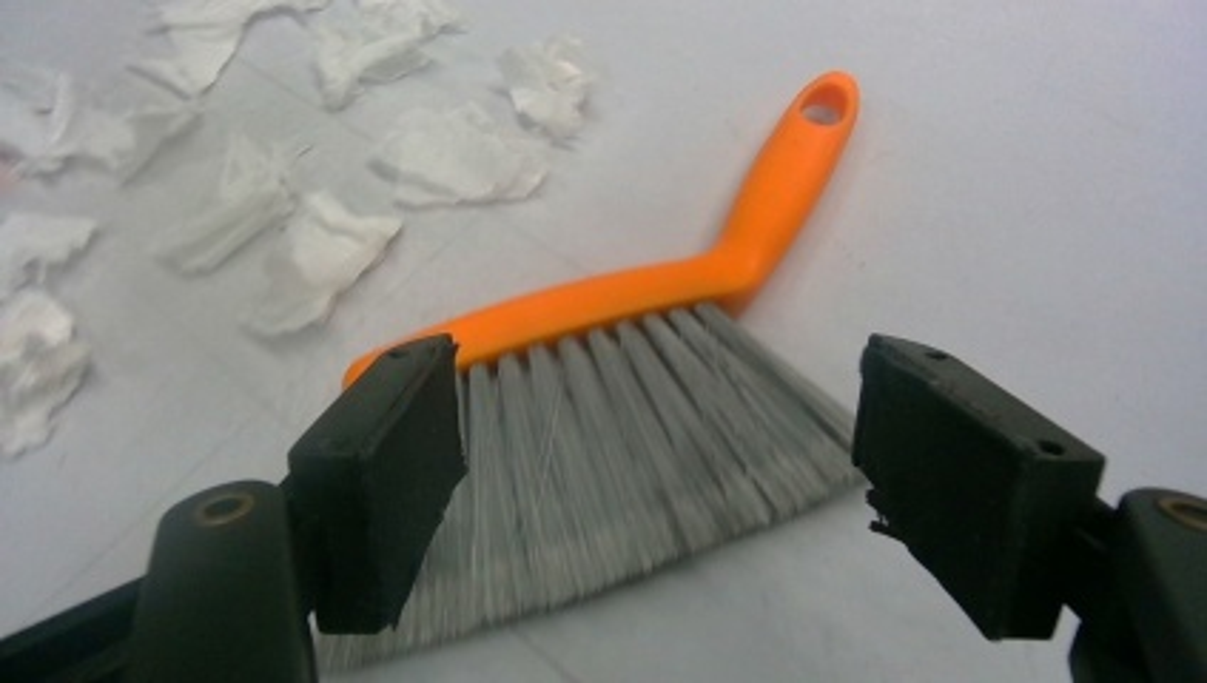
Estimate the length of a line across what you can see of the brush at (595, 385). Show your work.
Real size ≈ 8.0 cm
Edge pixels: (538, 294), (701, 551)
Size in pixels = √((701 − 538)² + (551 − 294)²) = 304 px
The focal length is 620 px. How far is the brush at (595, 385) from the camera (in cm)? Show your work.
Depth = focal length × real size ÷ size in pixels = 620 × 8.0 ÷ 304 = 16.3 cm
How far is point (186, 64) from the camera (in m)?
0.25
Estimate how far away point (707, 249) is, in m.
0.20
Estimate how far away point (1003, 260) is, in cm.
19.8
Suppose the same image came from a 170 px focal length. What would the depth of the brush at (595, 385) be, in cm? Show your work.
Depth = focal length × real size ÷ size in pixels = 170 × 8.0 ÷ 304 = 4.5 cm
